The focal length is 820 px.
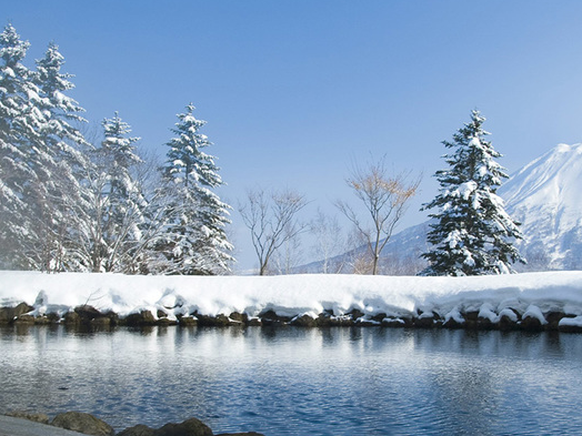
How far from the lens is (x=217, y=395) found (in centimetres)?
965

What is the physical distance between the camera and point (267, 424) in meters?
7.85

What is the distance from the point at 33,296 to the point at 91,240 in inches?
301

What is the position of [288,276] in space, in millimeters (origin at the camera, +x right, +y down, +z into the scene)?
(-71, 1879, 26076)

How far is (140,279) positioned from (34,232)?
26.9 ft

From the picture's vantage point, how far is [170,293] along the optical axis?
81.9 ft

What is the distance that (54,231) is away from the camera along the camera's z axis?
101 ft

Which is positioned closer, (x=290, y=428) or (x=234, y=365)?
(x=290, y=428)

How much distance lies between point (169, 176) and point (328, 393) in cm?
2710

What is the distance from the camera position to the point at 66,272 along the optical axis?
2777cm

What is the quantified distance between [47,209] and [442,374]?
72.2ft

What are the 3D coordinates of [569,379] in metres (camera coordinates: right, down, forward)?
(3.85, 2.24, 11.18)

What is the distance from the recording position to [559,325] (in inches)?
861

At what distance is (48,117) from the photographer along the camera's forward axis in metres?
36.1

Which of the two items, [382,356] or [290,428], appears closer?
[290,428]

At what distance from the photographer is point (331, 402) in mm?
9145

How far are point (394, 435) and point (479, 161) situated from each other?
26.8m

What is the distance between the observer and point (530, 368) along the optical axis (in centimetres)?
1265

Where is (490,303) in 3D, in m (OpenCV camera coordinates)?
(5.76, 2.47, 23.46)

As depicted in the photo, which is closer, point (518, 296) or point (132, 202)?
point (518, 296)

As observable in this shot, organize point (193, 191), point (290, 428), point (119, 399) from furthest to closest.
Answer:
point (193, 191), point (119, 399), point (290, 428)

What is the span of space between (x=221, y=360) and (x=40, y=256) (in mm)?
20093

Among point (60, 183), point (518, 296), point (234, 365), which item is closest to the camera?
point (234, 365)
